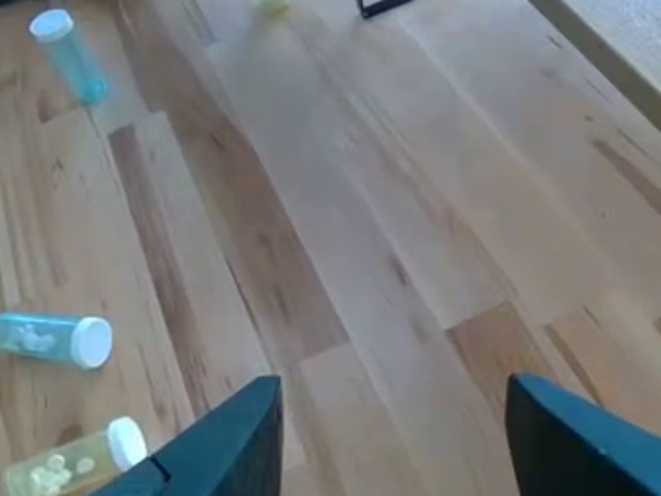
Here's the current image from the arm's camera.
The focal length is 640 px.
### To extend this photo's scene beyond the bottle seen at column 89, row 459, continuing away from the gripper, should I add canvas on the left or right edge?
left

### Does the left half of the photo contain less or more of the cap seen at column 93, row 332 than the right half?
more

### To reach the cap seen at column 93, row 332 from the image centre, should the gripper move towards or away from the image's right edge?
away from

